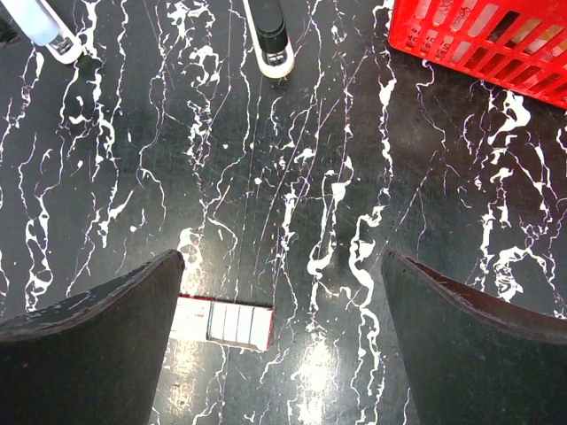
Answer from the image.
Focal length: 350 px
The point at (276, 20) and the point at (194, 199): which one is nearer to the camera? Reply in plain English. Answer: Of the point at (276, 20) and the point at (194, 199), the camera is closer to the point at (276, 20).
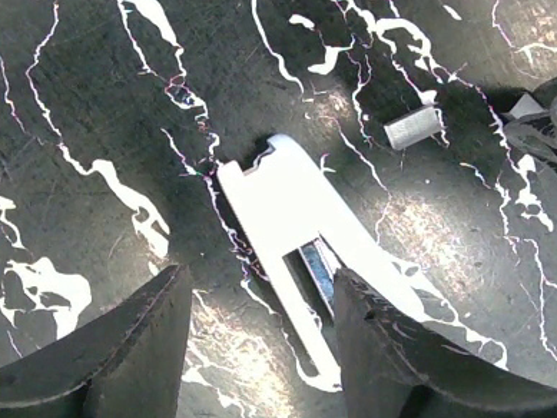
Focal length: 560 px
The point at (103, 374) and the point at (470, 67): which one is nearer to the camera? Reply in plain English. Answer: Of the point at (103, 374) and the point at (470, 67), the camera is closer to the point at (103, 374).
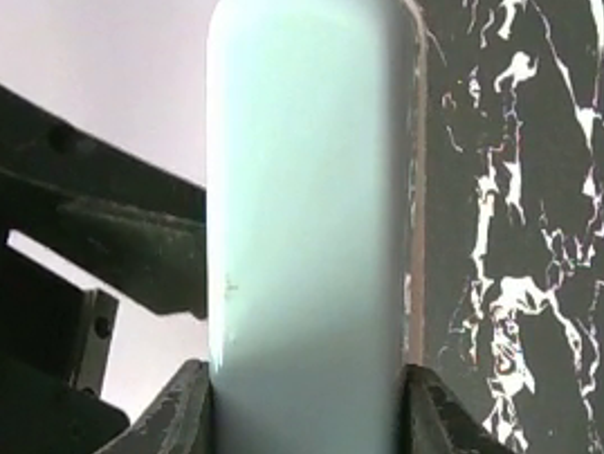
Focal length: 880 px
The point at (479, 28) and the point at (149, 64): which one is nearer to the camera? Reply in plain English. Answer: Of the point at (479, 28) and the point at (149, 64), the camera is closer to the point at (479, 28).
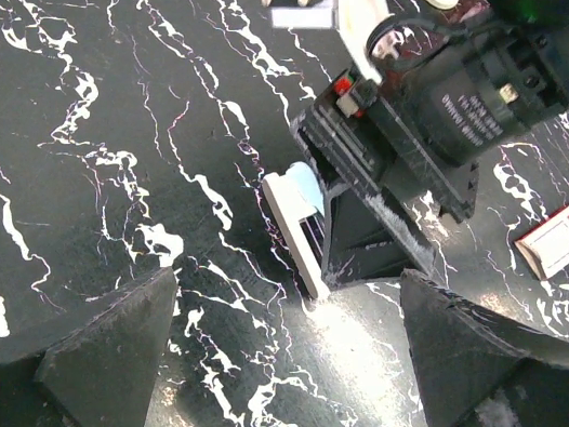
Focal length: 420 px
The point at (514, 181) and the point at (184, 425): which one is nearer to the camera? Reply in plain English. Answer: Of the point at (514, 181) and the point at (184, 425), the camera is closer to the point at (184, 425).
